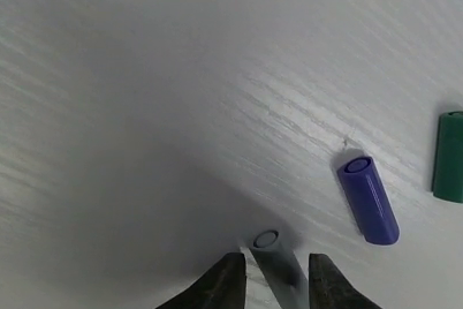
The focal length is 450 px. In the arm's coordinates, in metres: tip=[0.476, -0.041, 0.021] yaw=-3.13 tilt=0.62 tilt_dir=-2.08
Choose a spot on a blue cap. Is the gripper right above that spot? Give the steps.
Blue cap: at (361, 181)
Where the gripper would land: (275, 260)
Offset right in the picture ≈ 0.027 m
Offset up in the picture ≈ 0.026 m
Picture right, in the arm's axes = (cos(yaw), sin(yaw)) = (cos(-3.13), sin(-3.13)) = (-1.000, -0.012)
Picture up, in the arm's axes = (-sin(yaw), cos(yaw)) = (0.012, -1.000)
Move = offset right × picture right + offset up × picture up = 0.027 × (-1.000, -0.012) + 0.026 × (0.012, -1.000) = (-0.027, -0.026) m
Goal = tip + move = (0.476, -0.041) + (-0.027, -0.026) = (0.449, -0.067) m
Length of the move = √((-0.027)² + (-0.026)²) = 0.037 m
Lined up (within 0.02 m)? 0.037 ≥ 0.02, so no
